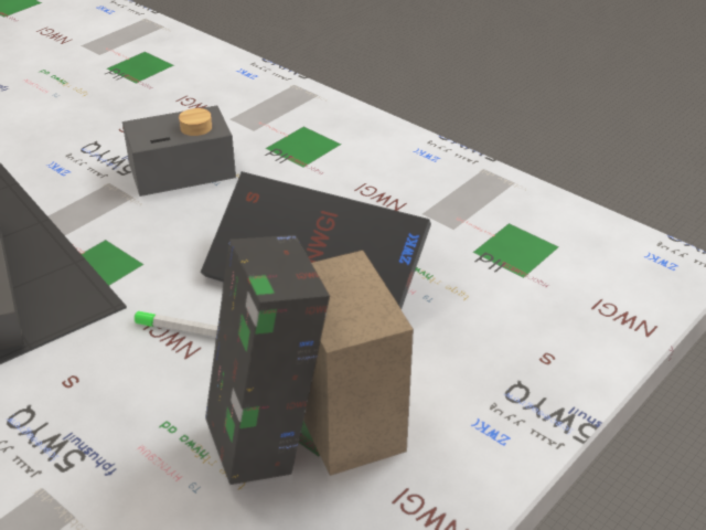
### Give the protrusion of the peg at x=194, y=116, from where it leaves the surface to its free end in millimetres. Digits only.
10

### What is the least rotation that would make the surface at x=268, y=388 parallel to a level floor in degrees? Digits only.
90

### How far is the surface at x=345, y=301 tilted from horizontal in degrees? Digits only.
0

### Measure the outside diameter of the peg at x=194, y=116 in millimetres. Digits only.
24

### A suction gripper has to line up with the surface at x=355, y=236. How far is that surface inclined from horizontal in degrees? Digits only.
33

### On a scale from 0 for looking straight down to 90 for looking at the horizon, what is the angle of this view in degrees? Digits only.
51

